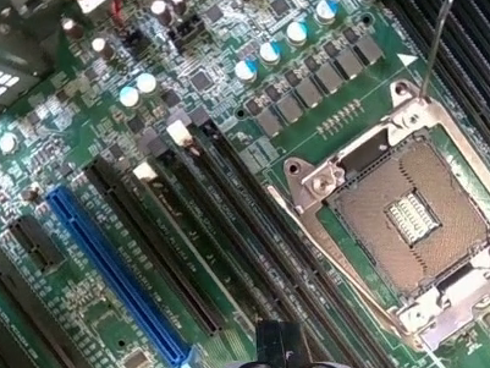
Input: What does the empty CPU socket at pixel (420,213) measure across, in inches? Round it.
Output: 2 in.
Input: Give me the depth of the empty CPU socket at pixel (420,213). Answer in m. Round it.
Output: 0.21 m.
